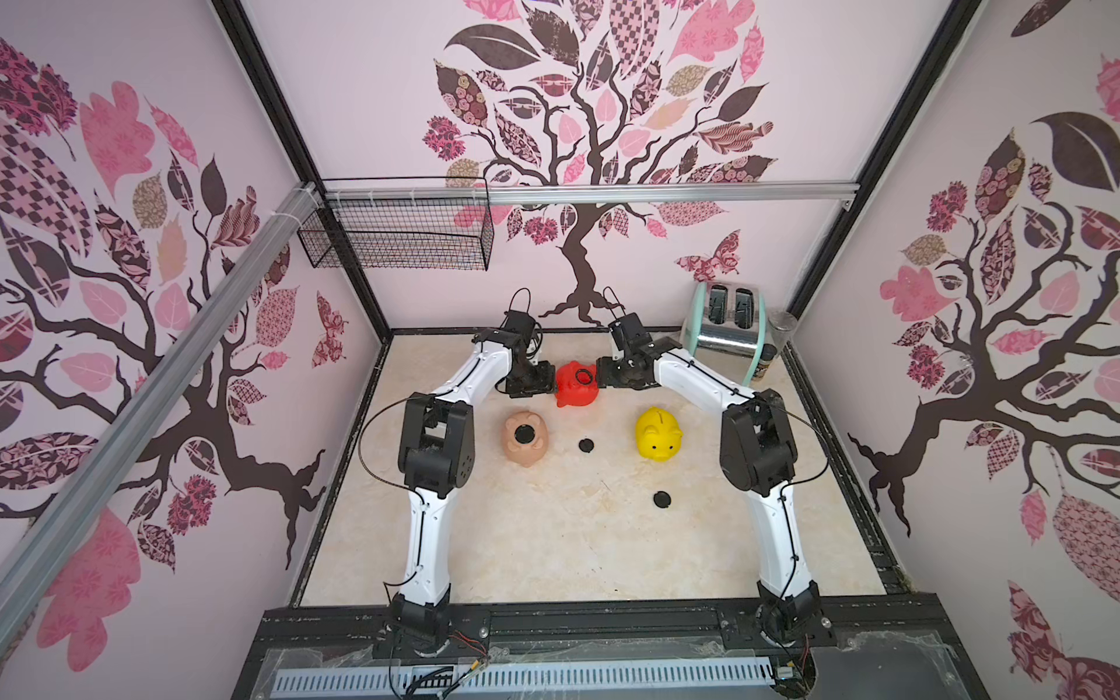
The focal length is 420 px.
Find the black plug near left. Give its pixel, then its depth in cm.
(525, 433), 91.3 cm
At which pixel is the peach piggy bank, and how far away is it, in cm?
(525, 436), 90.8 cm
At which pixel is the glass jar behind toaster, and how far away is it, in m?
(781, 326), 1.043 m
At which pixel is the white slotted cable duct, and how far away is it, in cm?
(540, 674), 71.4 cm
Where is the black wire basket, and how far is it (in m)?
(439, 235), 0.815 m
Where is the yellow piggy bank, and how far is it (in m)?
(659, 438), 0.914 m
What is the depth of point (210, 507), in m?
0.667
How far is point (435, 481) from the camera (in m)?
0.597
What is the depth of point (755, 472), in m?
0.584
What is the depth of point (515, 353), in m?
0.768
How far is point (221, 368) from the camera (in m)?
0.689
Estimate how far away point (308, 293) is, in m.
0.872
